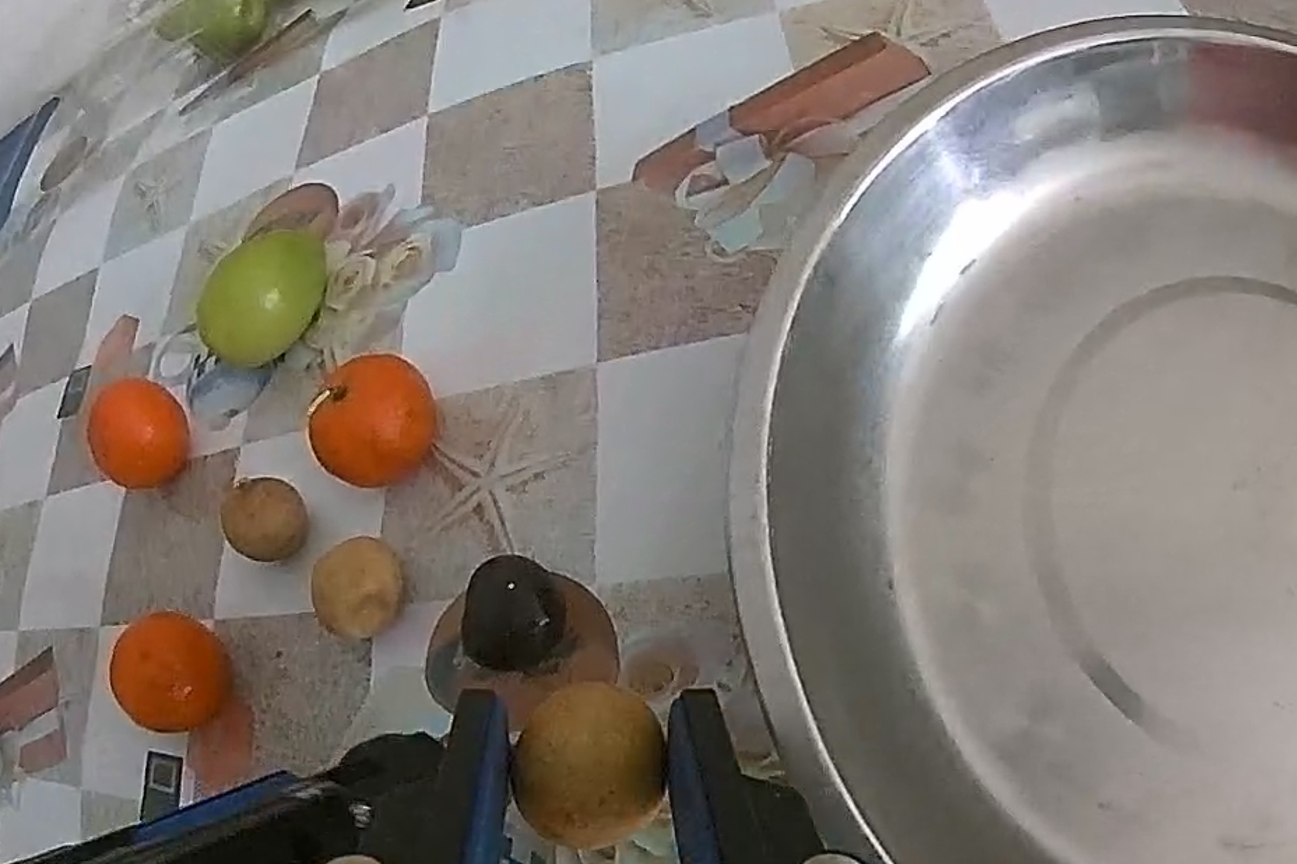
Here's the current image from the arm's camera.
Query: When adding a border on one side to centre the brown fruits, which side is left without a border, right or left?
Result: Right
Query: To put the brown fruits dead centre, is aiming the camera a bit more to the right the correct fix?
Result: No
